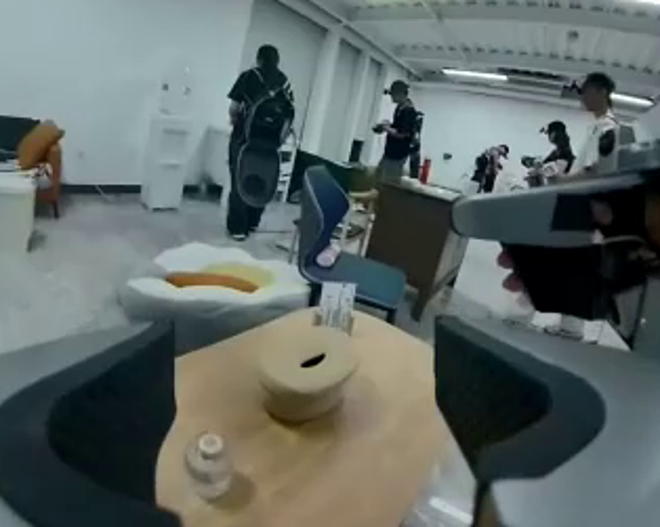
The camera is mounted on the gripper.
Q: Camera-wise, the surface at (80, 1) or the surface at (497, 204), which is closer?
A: The surface at (497, 204).
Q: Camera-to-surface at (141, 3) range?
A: 1.94 metres.
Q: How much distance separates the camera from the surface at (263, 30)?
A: 3.12 metres.
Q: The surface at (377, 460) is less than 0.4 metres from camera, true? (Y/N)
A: N.
